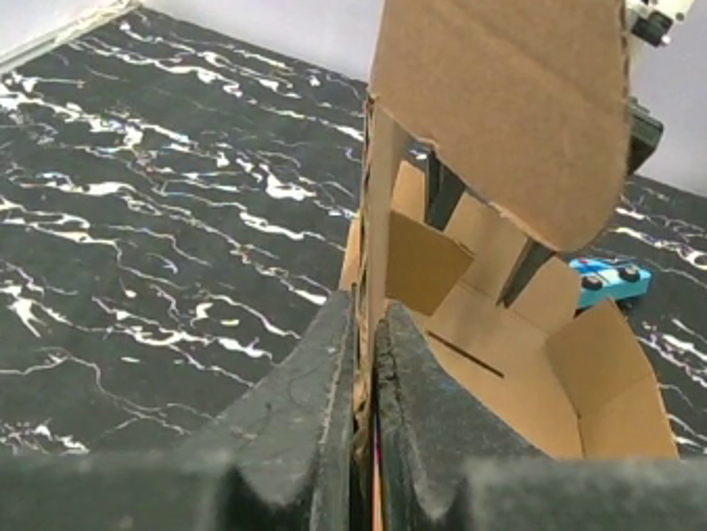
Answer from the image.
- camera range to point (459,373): 493 millimetres
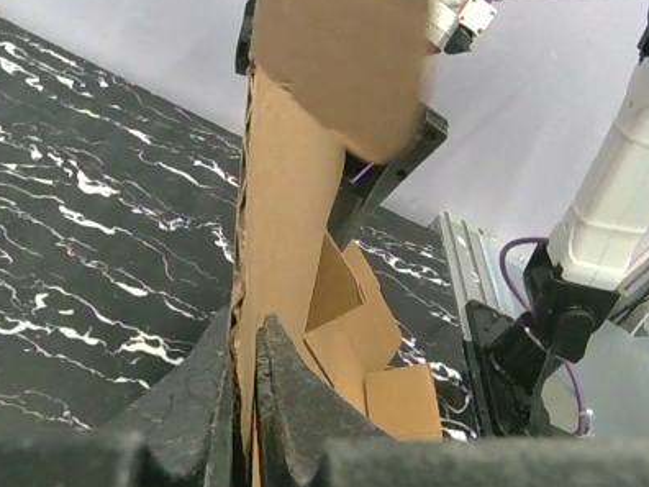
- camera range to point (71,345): 439 millimetres
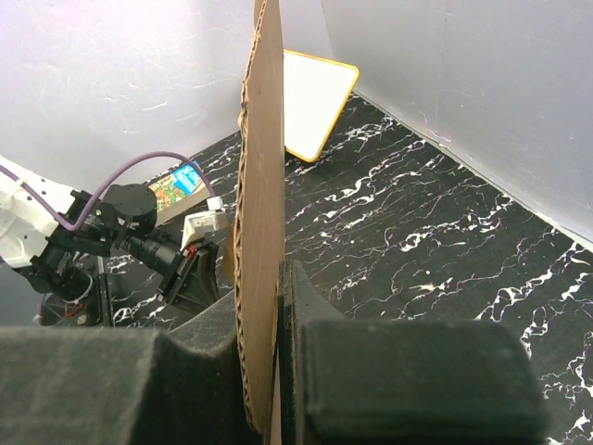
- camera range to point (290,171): 799 millimetres
